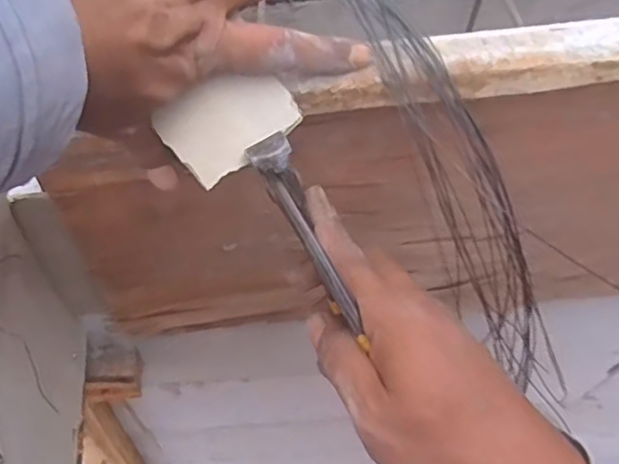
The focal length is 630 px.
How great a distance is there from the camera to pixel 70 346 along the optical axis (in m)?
0.521

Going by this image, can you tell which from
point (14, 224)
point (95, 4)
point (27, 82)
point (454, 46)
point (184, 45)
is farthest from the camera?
point (14, 224)

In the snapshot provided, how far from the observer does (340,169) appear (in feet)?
1.335

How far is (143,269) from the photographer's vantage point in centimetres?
47.1

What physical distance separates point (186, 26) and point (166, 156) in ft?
0.238

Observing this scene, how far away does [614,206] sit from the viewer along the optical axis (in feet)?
1.554

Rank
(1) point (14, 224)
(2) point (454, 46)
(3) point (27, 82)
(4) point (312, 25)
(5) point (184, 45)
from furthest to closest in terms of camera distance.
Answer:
(4) point (312, 25) → (1) point (14, 224) → (2) point (454, 46) → (5) point (184, 45) → (3) point (27, 82)

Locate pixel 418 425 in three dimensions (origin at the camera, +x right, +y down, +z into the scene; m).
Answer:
(0.044, 0.080, 0.275)

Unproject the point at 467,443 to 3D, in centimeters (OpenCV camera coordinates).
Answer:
(6.3, 8.6, 27.1)

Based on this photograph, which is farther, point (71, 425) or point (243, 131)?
point (71, 425)

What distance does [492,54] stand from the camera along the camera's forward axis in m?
0.327

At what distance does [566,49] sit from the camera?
12.94 inches

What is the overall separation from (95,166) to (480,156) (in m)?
0.219

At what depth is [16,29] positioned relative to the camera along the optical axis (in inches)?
6.75

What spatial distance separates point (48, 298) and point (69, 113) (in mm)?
317

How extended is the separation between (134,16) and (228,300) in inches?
12.68

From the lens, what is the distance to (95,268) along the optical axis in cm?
46.3

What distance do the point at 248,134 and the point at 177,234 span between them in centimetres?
16.2

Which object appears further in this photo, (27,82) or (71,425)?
(71,425)

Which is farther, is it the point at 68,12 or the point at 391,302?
the point at 391,302

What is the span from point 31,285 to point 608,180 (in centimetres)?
40.0

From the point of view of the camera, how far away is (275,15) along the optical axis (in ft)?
1.479

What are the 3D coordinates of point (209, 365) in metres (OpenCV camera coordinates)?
(-0.115, 0.152, 0.718)
